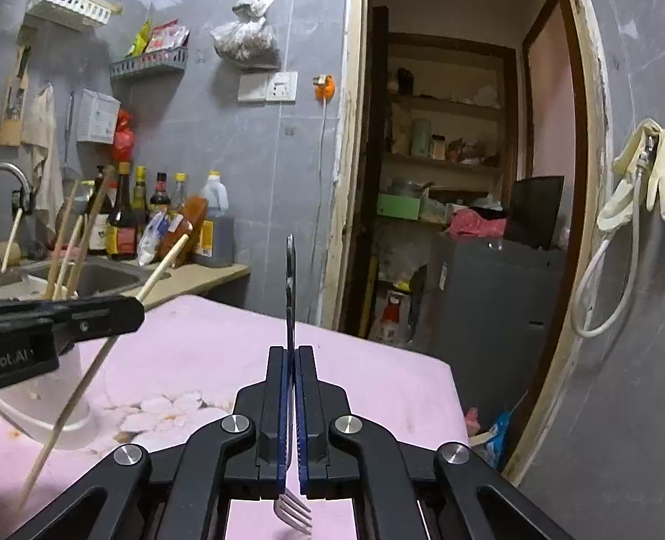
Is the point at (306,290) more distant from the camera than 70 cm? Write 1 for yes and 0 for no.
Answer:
1
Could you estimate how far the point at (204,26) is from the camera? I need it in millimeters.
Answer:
That's 829 mm.
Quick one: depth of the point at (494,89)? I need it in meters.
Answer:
Depth: 1.800 m.
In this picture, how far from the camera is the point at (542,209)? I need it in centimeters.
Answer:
119.7 cm, roughly.
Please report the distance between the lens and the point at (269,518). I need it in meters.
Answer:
Depth: 0.190 m.
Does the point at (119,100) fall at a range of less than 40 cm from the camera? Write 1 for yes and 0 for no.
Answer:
0
